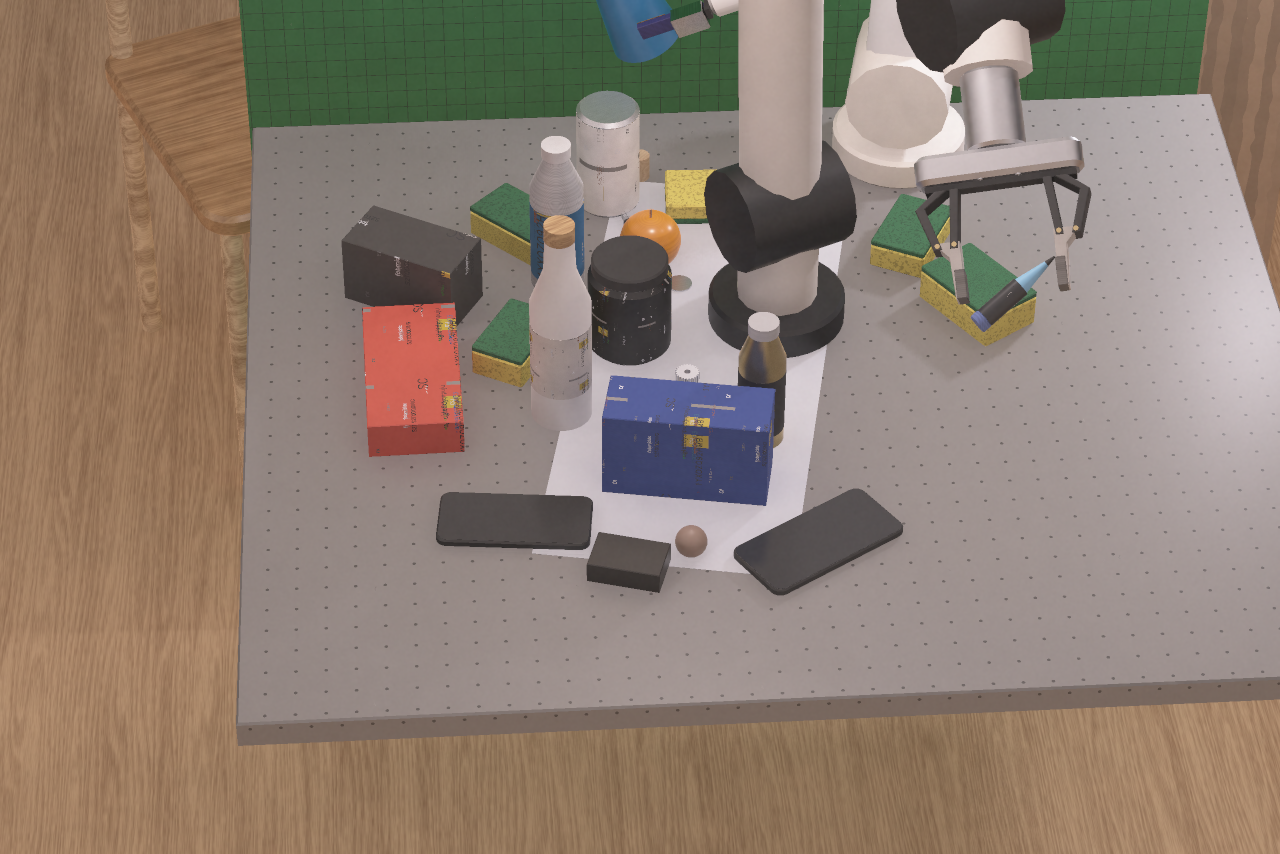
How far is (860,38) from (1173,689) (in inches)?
34.97

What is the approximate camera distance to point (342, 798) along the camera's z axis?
4259 mm

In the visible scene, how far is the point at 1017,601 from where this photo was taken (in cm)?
329.3

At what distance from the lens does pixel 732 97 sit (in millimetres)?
3989

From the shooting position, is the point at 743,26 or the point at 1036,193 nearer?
the point at 743,26

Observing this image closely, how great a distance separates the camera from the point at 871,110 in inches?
146.62

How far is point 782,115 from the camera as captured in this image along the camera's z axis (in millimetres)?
3402

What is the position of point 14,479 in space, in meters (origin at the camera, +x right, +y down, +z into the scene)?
(-0.827, 0.069, 4.693)

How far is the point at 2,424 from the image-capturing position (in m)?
4.777

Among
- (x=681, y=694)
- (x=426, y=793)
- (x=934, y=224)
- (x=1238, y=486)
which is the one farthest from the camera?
(x=426, y=793)

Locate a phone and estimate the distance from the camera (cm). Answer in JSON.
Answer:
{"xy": [514, 521], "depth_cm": 336.1}

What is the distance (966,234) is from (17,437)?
5.204 feet

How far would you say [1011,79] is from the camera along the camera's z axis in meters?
3.156

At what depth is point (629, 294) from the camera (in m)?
3.487

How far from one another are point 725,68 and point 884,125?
0.292m

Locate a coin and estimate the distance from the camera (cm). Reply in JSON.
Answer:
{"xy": [681, 283], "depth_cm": 364.7}

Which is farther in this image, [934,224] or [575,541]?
[934,224]

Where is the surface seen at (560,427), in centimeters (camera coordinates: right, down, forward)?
(-7.8, 0.0, 347.0)

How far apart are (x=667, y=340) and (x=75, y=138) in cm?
195.4
